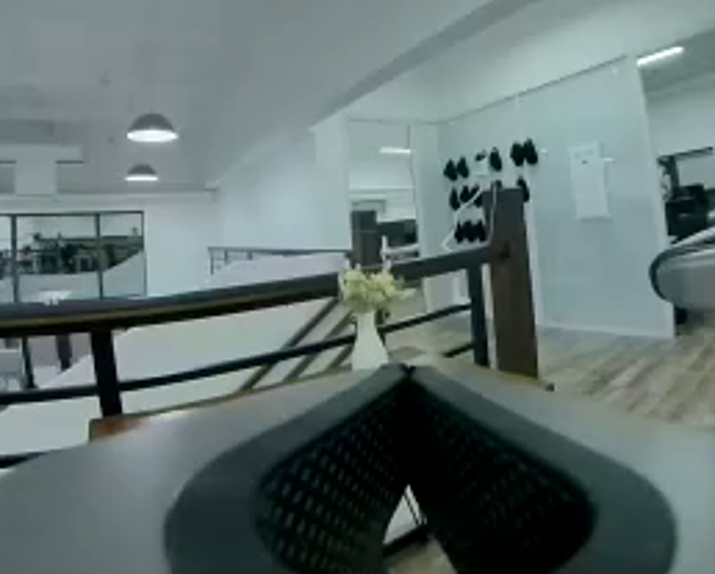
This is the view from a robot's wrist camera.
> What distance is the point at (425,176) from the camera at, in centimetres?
I'd estimate 480.6 centimetres.
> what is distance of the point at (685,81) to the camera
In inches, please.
The camera is 115.3 inches from the point at (685,81).
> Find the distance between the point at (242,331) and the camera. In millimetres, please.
The depth is 2831 millimetres.
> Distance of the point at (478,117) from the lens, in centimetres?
That's 425.7 centimetres.
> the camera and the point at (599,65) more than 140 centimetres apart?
Yes.
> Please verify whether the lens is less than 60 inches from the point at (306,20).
No.
